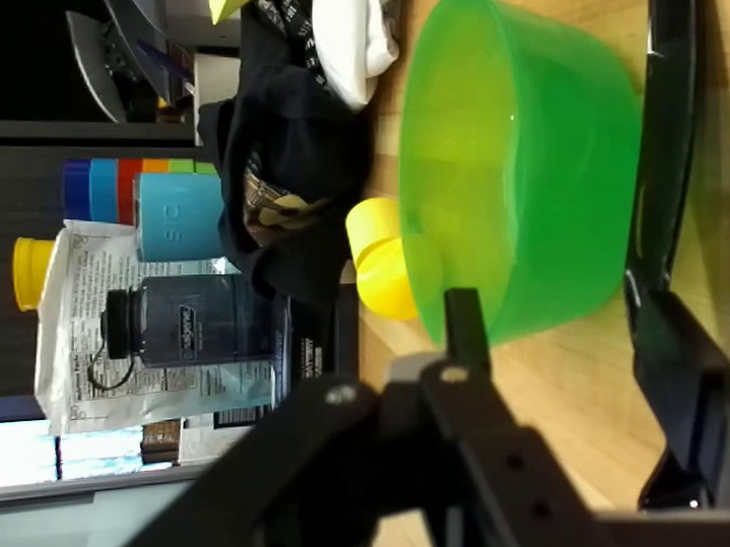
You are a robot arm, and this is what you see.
1. How far away from the viewer does the black utensil seen at x=668, y=97 sit?
19.3 centimetres.
2. What's the straight distance from the black utensil seen at x=668, y=97 over to the green bowl seen at x=576, y=158?
3.0 centimetres.
3. Next, the distance between pixel x=145, y=31 and pixel x=9, y=161.
43.1 centimetres.
4. The green bowl seen at x=576, y=158 nearer to the lens than pixel x=129, y=448?
Yes.
5. How far off is pixel x=77, y=345 from whoever took this picture?
74.5 centimetres.
6. Compared with pixel x=186, y=109, is pixel x=502, y=267 closer to the camera?
Yes.
7. Compare the depth of pixel x=145, y=31 and pixel x=239, y=188. Which is farther?
Pixel x=145, y=31.
